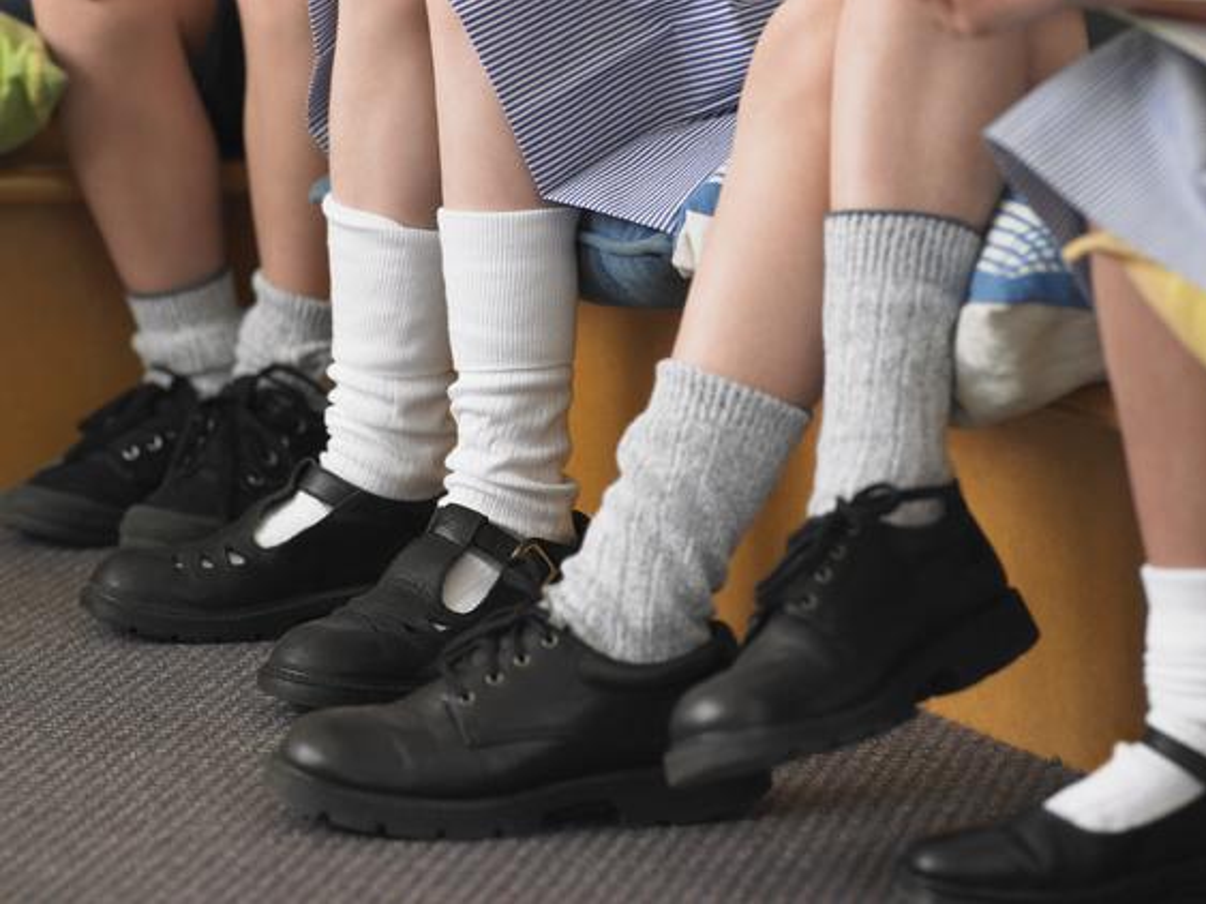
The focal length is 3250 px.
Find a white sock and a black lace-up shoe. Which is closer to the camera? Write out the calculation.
White sock: at (508, 375), depth ≈ 160.7 cm
Black lace-up shoe: at (510, 744), depth ≈ 143.3 cm
Compare the depths: 143.3 < 160.7
Answer: black lace-up shoe
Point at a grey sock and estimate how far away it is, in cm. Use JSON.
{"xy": [675, 515], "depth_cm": 140.7}
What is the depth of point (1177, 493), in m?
1.311
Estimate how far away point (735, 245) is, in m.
1.430
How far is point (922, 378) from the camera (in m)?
1.376
